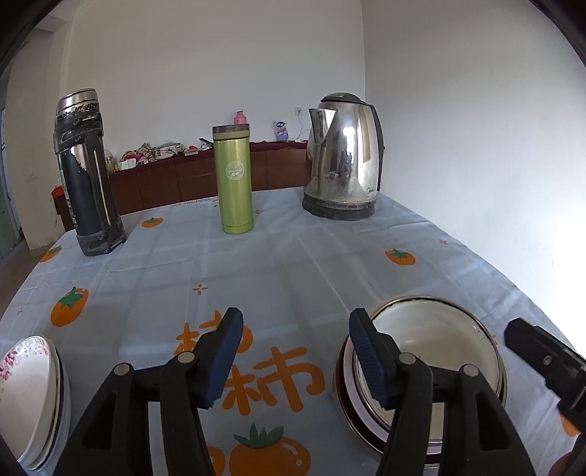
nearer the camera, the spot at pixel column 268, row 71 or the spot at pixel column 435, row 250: spot at pixel column 435, row 250
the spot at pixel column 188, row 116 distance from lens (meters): 1.93
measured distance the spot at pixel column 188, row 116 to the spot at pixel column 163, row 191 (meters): 0.82
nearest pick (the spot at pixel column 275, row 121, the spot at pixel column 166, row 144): spot at pixel column 166, row 144
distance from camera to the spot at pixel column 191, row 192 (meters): 1.95
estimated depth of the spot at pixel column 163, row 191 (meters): 1.86
